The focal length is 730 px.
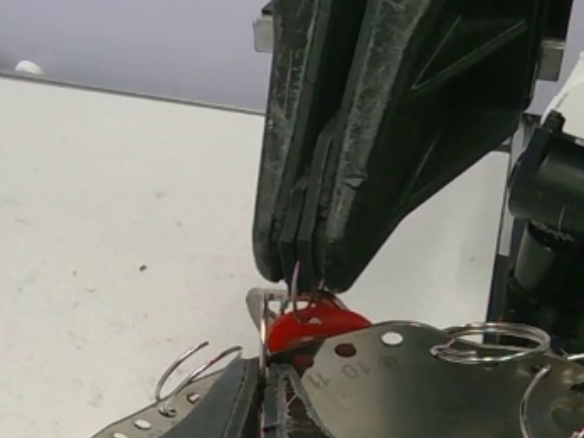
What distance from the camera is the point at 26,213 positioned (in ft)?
2.254

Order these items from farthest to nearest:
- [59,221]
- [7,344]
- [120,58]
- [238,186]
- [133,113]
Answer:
[120,58], [133,113], [238,186], [59,221], [7,344]

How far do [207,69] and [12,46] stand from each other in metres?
0.281

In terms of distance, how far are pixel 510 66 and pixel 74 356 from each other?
0.443 m

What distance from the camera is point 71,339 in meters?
0.548

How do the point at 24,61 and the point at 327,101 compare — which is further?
the point at 24,61

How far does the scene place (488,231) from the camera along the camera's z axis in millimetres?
668

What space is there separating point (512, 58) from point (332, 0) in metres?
0.052

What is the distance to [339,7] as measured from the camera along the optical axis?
138mm

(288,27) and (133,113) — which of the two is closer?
(288,27)

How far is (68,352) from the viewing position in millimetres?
537

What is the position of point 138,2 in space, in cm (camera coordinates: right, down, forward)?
(-18.3, -25.5, 89.4)

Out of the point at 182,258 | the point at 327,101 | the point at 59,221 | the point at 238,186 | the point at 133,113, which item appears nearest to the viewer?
the point at 327,101

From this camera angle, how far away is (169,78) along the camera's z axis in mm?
938

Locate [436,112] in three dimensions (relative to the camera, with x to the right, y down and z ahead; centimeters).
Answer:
(2.9, -2.1, 15.2)

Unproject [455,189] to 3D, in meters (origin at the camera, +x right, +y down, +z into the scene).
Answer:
(0.161, -0.028, 0.728)

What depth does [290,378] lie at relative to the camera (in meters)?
0.129

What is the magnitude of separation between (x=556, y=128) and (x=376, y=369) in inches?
15.51

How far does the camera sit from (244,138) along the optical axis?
0.805 metres

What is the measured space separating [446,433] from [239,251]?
506 millimetres

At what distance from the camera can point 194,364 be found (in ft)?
1.733

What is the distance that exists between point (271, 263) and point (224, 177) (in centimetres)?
61.3

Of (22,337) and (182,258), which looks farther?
(182,258)
